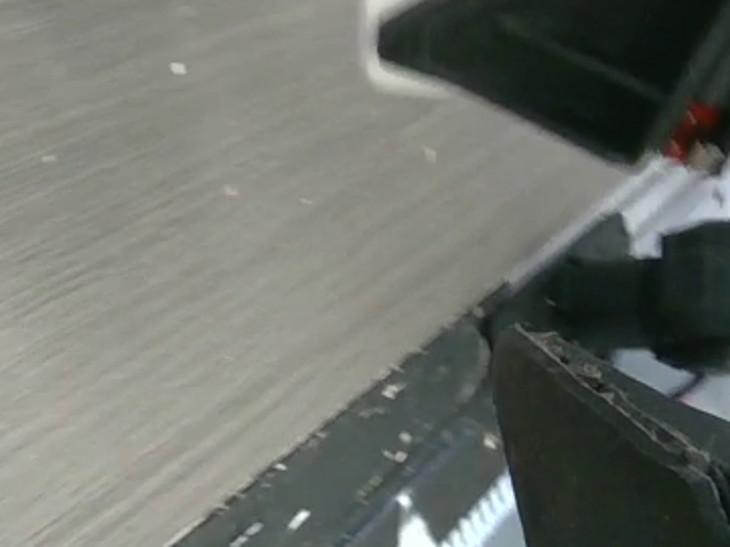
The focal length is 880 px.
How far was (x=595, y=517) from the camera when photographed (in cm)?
11.3

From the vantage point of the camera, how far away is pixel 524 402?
0.139 m

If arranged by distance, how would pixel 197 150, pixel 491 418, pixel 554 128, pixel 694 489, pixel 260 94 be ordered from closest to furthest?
1. pixel 694 489
2. pixel 554 128
3. pixel 197 150
4. pixel 260 94
5. pixel 491 418

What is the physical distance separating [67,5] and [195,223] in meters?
0.110

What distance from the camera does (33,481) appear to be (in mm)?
329

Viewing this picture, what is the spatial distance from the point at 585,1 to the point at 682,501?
0.535 ft

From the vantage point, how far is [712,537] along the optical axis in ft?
0.283

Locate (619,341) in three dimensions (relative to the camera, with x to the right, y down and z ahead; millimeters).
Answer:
(162, 43, 587)

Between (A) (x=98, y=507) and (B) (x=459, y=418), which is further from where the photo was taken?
(B) (x=459, y=418)

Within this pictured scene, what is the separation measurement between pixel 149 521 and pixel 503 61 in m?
0.243

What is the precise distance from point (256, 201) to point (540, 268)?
25.8 cm

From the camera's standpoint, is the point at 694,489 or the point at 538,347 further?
the point at 538,347

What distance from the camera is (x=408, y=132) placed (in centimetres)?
51.6

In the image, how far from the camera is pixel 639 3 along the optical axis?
0.220 m

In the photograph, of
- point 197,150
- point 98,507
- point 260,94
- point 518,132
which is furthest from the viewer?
point 518,132

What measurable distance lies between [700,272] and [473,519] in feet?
0.647

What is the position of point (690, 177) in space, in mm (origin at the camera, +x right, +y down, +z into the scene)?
(287, -87, 811)

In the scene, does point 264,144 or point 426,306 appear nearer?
point 264,144

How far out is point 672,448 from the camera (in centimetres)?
9.5

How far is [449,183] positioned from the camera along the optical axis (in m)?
0.543

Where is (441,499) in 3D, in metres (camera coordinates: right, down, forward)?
(0.042, 0.129, 0.514)

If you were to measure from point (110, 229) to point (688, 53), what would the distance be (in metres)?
0.235

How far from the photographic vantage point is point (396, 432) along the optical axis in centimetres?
49.2
